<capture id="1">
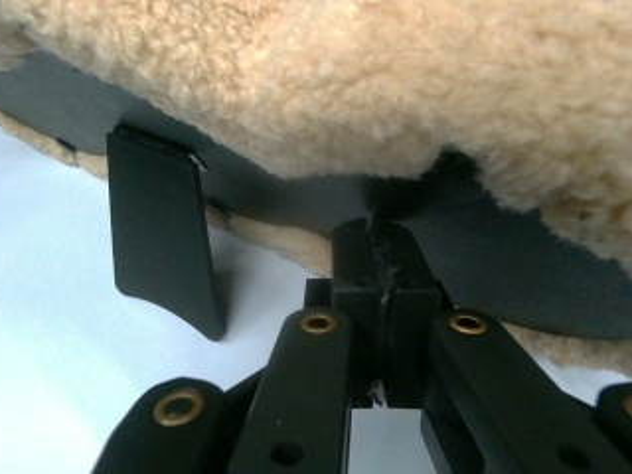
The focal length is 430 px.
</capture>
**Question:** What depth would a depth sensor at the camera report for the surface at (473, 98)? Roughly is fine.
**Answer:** Approximately 0.06 metres.

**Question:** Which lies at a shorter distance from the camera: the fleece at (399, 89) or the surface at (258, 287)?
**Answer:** The fleece at (399, 89).

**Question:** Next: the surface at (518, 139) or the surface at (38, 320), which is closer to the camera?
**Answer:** The surface at (518, 139).

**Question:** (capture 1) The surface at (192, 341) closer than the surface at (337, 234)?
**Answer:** Nope.

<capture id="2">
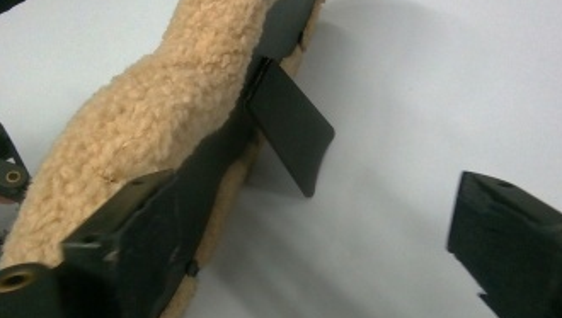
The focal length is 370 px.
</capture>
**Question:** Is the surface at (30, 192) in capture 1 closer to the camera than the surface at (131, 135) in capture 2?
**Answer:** Nope.

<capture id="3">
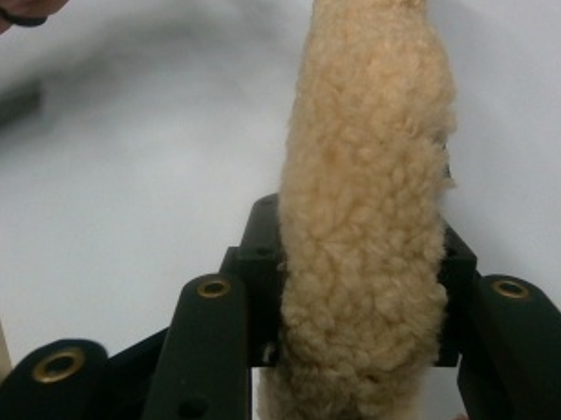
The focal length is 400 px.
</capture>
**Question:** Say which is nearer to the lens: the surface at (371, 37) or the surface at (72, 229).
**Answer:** The surface at (371, 37).

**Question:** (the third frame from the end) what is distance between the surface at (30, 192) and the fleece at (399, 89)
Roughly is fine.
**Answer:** Approximately 0.21 metres.

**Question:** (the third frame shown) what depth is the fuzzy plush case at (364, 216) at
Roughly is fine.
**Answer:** Approximately 0.07 metres.

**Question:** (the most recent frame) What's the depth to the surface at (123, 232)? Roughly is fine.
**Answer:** Approximately 0.21 metres.

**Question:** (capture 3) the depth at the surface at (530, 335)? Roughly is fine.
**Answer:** Approximately 0.06 metres.

